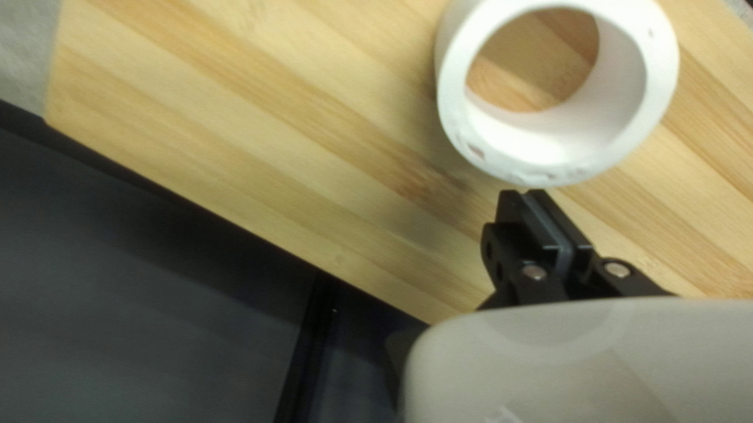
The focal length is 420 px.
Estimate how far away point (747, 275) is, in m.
0.21
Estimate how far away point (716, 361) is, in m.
0.07
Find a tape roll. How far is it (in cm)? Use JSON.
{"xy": [542, 149], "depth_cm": 13.9}
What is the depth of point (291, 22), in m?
0.15
